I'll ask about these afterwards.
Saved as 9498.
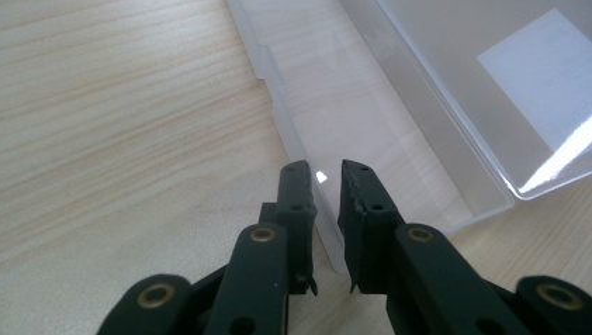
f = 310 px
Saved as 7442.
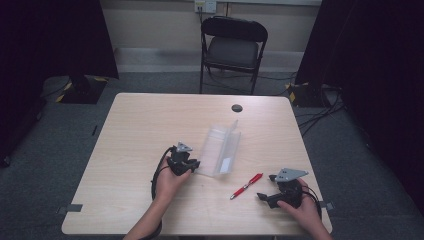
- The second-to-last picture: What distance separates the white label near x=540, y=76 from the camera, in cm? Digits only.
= 11.9
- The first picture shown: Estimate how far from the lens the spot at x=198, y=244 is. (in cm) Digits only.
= 10.4
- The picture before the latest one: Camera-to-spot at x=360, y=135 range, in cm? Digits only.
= 13.8
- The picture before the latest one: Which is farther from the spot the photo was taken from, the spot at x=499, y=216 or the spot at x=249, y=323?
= spot at x=499, y=216
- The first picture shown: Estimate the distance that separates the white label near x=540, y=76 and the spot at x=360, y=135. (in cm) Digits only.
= 7.3
